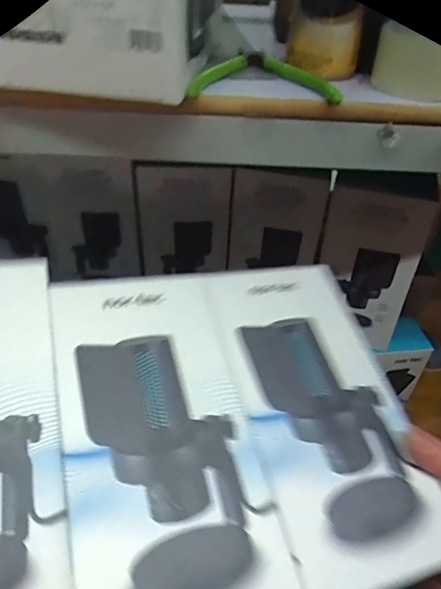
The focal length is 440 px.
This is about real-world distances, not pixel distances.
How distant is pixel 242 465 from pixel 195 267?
1.232ft

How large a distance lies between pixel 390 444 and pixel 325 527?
0.078 meters

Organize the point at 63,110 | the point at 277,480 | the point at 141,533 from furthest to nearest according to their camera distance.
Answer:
the point at 63,110 → the point at 277,480 → the point at 141,533

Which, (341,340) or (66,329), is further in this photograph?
(341,340)

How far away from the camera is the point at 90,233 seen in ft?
1.961

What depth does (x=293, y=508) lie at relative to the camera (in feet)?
0.855

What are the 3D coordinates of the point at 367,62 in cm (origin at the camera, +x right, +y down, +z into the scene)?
(13.1, -20.7, 39.6)

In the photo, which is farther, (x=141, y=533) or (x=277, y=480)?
(x=277, y=480)

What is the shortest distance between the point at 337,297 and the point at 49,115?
11.49 inches

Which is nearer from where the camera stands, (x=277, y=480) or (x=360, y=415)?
(x=277, y=480)

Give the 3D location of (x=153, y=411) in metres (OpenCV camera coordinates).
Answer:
(-0.041, 0.072, 0.275)

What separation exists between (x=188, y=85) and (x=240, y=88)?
3.13 inches

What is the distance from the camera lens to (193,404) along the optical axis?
0.943 feet

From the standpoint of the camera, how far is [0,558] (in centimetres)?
22.3

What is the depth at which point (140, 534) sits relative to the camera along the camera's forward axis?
235 millimetres

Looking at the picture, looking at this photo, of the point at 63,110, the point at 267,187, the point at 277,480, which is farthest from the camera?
the point at 267,187

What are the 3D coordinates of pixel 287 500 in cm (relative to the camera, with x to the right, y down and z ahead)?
(4.0, 12.2, 26.2)

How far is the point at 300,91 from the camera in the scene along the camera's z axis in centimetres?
37.5

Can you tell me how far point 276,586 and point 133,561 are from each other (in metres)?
0.077

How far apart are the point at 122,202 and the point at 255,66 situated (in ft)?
0.773

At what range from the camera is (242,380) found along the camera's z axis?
306mm

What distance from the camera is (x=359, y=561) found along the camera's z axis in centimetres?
25.2

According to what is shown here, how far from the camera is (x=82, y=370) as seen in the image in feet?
0.922
